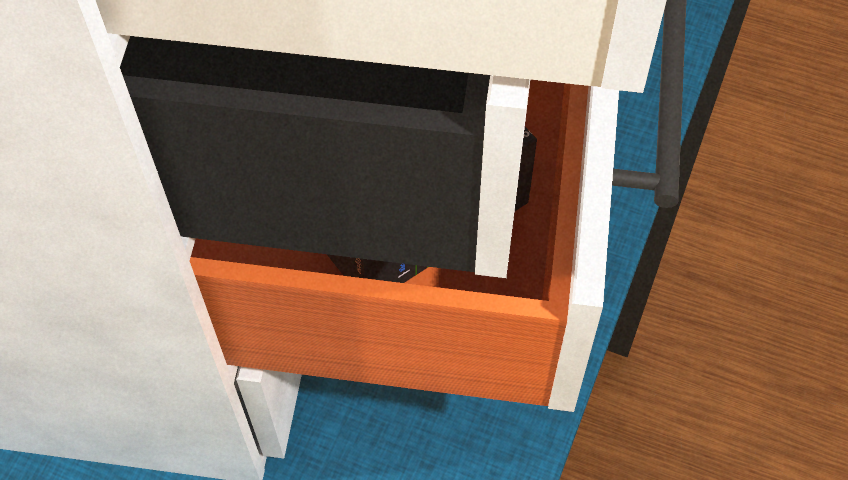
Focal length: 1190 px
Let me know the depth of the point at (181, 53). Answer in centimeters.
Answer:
50.5
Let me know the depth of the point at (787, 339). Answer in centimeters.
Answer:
166.3
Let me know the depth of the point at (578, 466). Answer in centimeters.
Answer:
157.2
